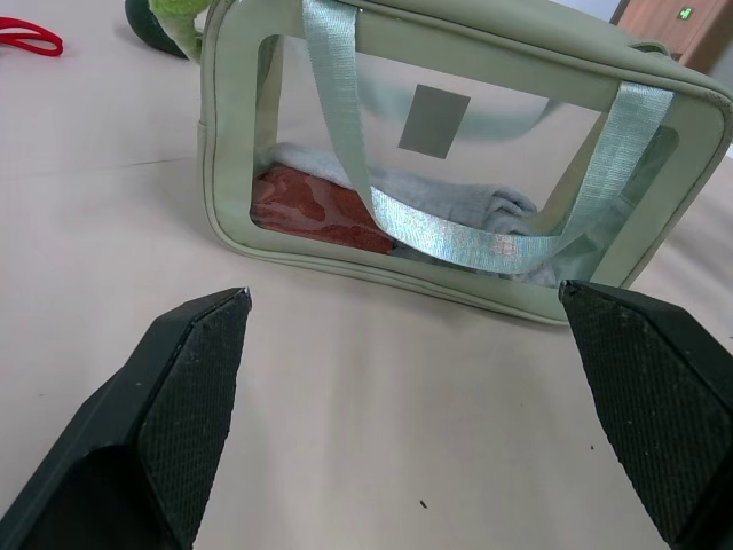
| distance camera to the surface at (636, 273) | 25.3 cm. |
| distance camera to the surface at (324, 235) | 25.9 cm. |
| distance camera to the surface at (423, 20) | 17.7 cm. |
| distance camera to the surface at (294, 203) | 25.7 cm. |
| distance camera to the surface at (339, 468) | 17.9 cm. |
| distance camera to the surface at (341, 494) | 17.2 cm. |
